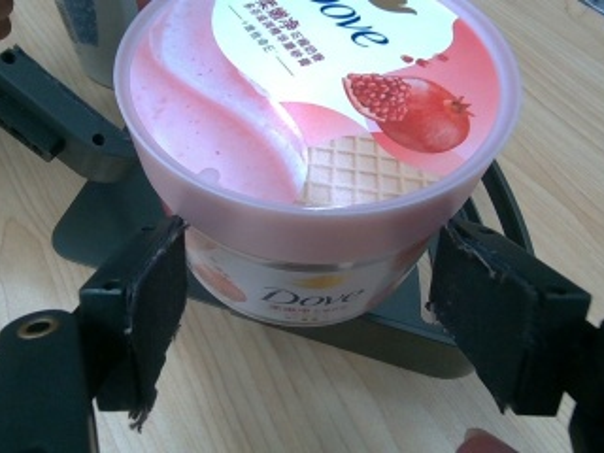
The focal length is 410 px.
What distance is the tub located at (314, 121) from the camera at?
(A) 16.3 centimetres
(B) 7.8 centimetres
Answer:
(B)
Pixel (442, 155) is how far from the camera?
(A) 7.5 centimetres
(B) 4.1 centimetres
Answer:
(A)
Distance between the tub located at (314, 121) and pixel (82, 180) please
(A) 4.6 centimetres
(B) 9.3 centimetres
(C) 19.0 centimetres
(D) 38.7 centimetres
Answer:
(C)
Camera distance of pixel (369, 346)?
(A) 17.6 centimetres
(B) 3.3 centimetres
(C) 5.7 centimetres
(D) 10.0 centimetres
Answer:
(A)
Give me the range from the camera to pixel (82, 180).
(A) 22.0 centimetres
(B) 39.5 centimetres
Answer:
(A)
For this photo, is pixel (510, 78) or pixel (242, 393) closer to the camera?
(A) pixel (242, 393)
(B) pixel (510, 78)
Answer:
(B)
What distance is pixel (167, 374) from the camera at?
(A) 17.3 centimetres
(B) 11.2 centimetres
Answer:
(A)
Pixel (538, 72) — depth?
(A) 31.6 centimetres
(B) 13.0 centimetres
(C) 20.3 centimetres
(D) 49.2 centimetres
Answer:
(A)
